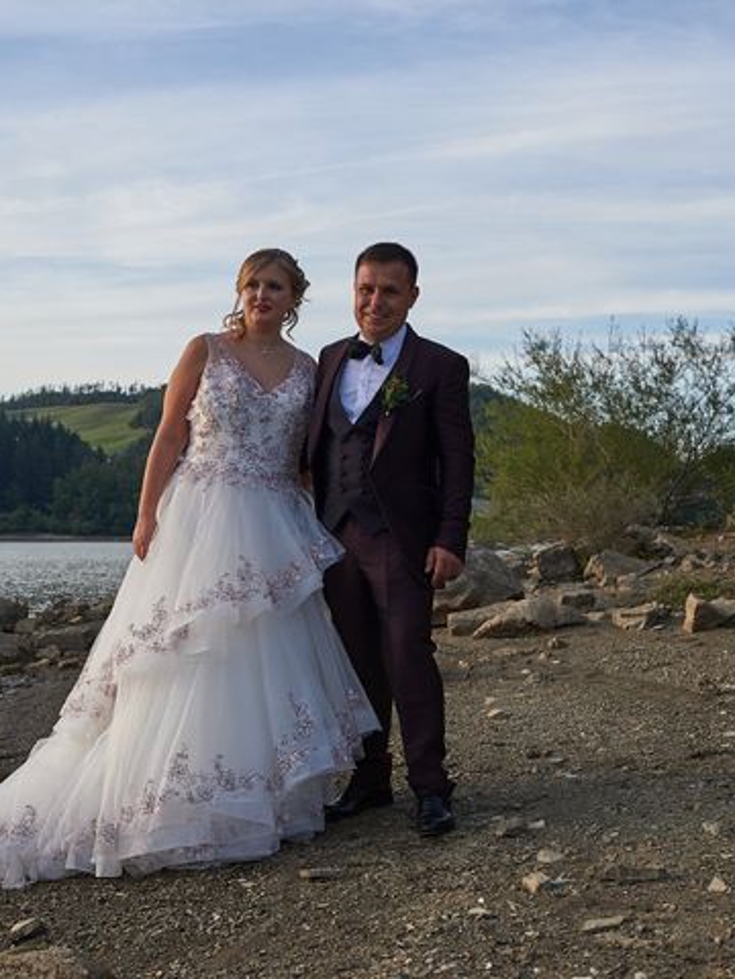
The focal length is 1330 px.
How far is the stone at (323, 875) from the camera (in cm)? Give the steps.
Edges: (299, 875), (342, 873)
True size ~ 21.0 cm
Size in pixels = sqrt((342 - 299)**2 + (875 - 873)**2) = 43 px
Distance = focal length * true size / size in pixels = 1330 * 21.0 / 43 = 649.5 cm
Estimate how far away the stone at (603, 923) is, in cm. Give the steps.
Edges: (580, 927), (626, 920)
True size ~ 18.4 cm
Size in pixels = sqrt((626 - 580)**2 + (927 - 920)**2) = 47 px
Distance = focal length * true size / size in pixels = 1330 * 18.4 / 47 = 520.7 cm
